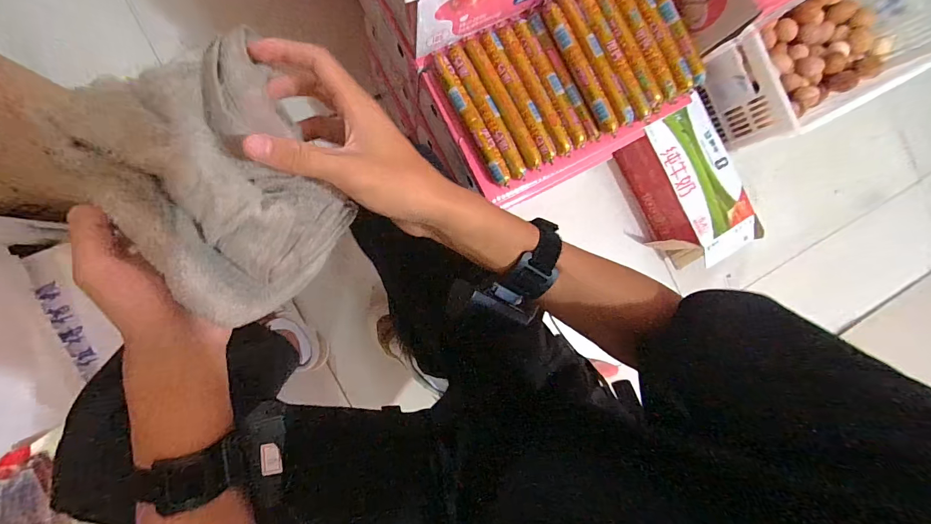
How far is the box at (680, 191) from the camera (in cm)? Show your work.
Edge pixels: (648, 124), (718, 263)
Physical span ≈ 36.0 cm
Span in pixels = sqrt((718 - 648)^2 + (263 - 124)^2) = 156 px
Focal length ≈ 400 px
Distance from the camera = focal length * physical span / span in pixels = 400 * 36.0 / 156 = 92.3 cm
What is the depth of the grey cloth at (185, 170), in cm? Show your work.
Edge pixels: (108, 76), (254, 321)
Physical span ≈ 18.6 cm
Span in pixels = sqrt((254 - 108)^2 + (321 - 76)^2) = 285 px
Distance from the camera = focal length * physical span / span in pixels = 400 * 18.6 / 285 = 26.1 cm
